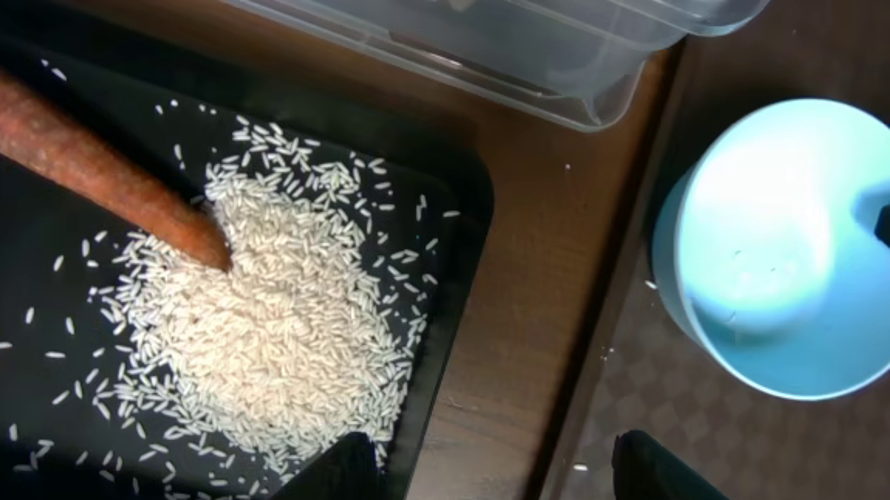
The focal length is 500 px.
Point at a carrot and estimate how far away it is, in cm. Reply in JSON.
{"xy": [39, 136], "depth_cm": 18.0}
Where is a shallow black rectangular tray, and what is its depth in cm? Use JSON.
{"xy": [127, 71], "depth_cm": 20.2}
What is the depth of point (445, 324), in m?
0.224
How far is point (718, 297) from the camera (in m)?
0.240
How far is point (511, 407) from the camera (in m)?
0.235
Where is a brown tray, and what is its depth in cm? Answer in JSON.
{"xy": [850, 469], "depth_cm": 25.8}
